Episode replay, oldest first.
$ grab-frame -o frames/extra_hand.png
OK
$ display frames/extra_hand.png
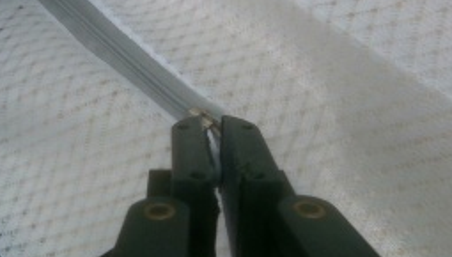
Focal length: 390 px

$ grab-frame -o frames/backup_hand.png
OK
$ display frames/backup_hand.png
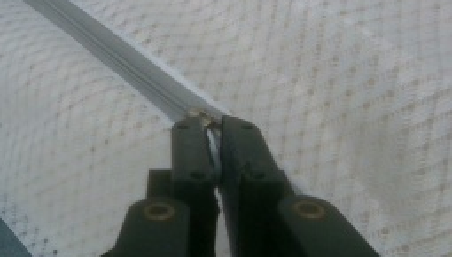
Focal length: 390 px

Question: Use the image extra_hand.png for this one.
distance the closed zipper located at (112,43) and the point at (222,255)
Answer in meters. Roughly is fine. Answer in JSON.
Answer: {"answer_m": 0.10}

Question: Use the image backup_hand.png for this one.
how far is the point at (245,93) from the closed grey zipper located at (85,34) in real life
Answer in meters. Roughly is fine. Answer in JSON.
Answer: {"answer_m": 0.09}

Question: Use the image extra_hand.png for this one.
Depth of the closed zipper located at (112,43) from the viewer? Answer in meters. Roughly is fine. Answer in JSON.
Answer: {"answer_m": 0.16}

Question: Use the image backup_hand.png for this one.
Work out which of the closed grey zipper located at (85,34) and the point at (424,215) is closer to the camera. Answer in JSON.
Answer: {"answer": "point at (424,215)"}

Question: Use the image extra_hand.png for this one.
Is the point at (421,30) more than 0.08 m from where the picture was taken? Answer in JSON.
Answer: {"answer": true}

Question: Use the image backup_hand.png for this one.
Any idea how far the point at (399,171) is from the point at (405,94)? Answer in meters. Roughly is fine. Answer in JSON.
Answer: {"answer_m": 0.03}

